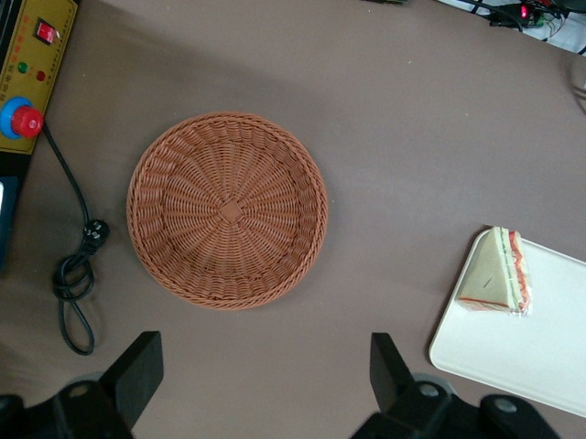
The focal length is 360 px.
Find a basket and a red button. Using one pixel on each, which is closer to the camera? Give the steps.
Basket: at (226, 208), depth: about 55.9 cm
Red button: at (21, 120), depth: about 45.9 cm
Depths: 45.9 < 55.9
Closer to the camera: red button
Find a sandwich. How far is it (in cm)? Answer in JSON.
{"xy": [495, 273], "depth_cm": 55.5}
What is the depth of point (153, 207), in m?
0.54
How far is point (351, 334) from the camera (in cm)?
61.0
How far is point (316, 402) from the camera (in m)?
0.62
